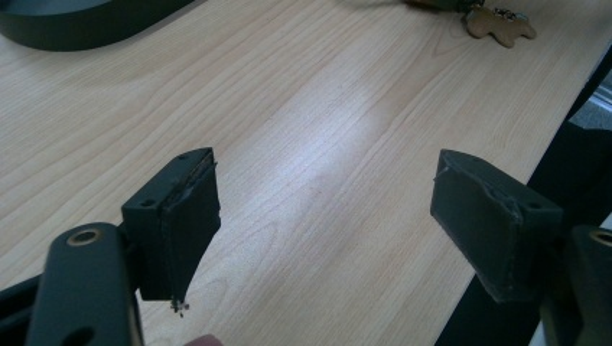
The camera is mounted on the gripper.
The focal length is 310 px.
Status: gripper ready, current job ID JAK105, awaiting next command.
I want the one farther from the camera, the spot at pixel (150,162) or the small tan charm at (500,25). Answer in JSON.
Answer:
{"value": "small tan charm at (500,25)"}
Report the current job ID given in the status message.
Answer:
JAK105
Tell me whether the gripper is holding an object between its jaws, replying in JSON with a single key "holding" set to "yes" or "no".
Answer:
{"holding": "no"}
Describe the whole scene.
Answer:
Two dark gripper jaws are held open above a light wood-grain tabletop that is mostly bare. A dark, rounded-edged object sits at the top left, and a small brown charm-like item lies near the top right. Light reflects off the middle of the table.
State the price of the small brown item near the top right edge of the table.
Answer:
Can't tell from the photo.
